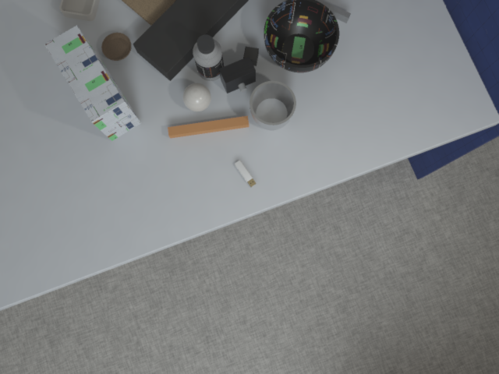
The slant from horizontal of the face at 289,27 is 43°.
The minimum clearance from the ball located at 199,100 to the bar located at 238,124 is 2.1 centimetres.
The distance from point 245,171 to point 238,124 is 9.0 centimetres.
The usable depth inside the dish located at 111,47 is 0.9 centimetres.
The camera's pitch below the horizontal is 80°.
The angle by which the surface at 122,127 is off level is 90°.
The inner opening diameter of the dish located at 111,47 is 5.5 centimetres.
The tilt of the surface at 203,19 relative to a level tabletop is 0°.
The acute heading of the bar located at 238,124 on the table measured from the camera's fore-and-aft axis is 84°.
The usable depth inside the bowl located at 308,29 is 6.4 centimetres.
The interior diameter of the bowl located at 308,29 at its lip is 12.7 centimetres.
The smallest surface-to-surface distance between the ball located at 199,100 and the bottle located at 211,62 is 2.0 centimetres.
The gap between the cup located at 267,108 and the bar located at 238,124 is 0.9 centimetres.
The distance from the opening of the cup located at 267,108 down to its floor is 5.7 centimetres.
